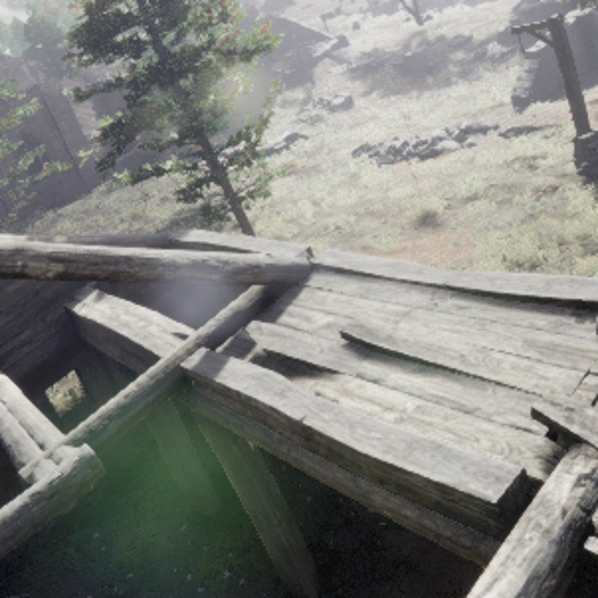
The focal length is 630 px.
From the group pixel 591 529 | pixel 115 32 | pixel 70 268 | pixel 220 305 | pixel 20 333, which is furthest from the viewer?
pixel 115 32

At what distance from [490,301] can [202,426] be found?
4.00 meters

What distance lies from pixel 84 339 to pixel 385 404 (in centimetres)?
673

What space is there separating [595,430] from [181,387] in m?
4.93

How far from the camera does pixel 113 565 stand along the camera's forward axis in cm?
1181

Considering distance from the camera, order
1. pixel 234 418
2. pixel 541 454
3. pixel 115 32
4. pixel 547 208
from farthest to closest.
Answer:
pixel 547 208 > pixel 115 32 > pixel 234 418 > pixel 541 454

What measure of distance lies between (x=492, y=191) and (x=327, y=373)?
1475 cm

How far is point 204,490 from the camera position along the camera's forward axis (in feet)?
39.0

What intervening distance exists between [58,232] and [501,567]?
26.5 meters

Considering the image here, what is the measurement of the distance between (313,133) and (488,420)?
1230 inches

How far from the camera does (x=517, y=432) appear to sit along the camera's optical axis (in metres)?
5.61

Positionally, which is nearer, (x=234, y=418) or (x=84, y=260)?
(x=84, y=260)

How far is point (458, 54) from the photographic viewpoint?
41.7 meters

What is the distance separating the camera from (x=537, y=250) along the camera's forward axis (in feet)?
51.2

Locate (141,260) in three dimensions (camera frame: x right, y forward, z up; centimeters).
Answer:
(-191, 749, 48)

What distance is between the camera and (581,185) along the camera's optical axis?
63.4 ft

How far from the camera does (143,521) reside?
39.8 feet

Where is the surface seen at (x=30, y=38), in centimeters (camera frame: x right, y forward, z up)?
(-2684, 5716, 2584)

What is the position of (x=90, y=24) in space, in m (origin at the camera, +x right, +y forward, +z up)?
(-5.81, 16.03, 7.59)

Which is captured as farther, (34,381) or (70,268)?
(34,381)

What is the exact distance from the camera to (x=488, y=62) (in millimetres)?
38434

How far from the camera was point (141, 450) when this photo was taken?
44.7 ft

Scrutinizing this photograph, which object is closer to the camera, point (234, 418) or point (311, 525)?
point (234, 418)
